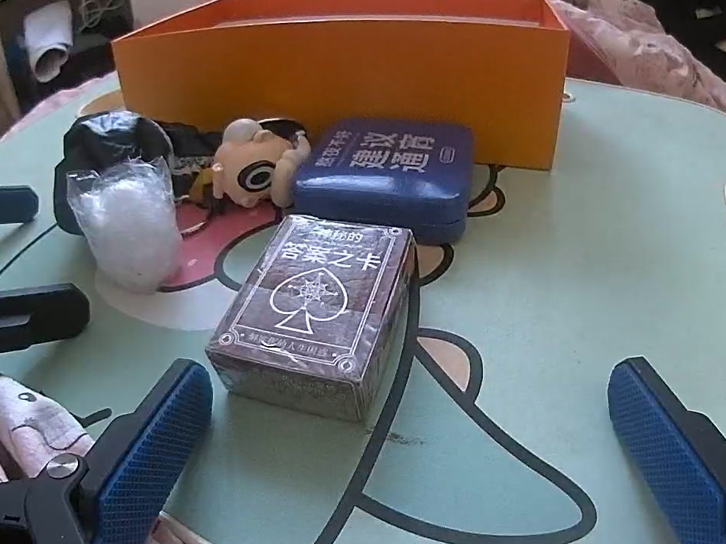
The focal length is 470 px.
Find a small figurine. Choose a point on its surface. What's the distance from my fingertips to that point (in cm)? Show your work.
Where the fingertips would meet: at (414, 359), depth ≈ 12.9 cm
Small figurine: at (255, 163), depth ≈ 17.1 cm
Ahead = object depth − fingertip depth = 17.1 − 12.9 = 4.2 cm
Right of the fingertips ≈ -6.0 cm
Down from the fingertips ≈ -6.2 cm
Straight-line distance = √(ahead² + right² + down²) = √(4.2² + (-6.0)² + (-6.2)²) = 9.6 cm
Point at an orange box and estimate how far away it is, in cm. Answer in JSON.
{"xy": [323, 56], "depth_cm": 19.8}
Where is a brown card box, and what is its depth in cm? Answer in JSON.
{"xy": [302, 338], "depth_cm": 10.7}
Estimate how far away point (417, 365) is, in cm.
12.5
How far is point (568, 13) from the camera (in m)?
0.67
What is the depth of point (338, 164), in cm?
17.4
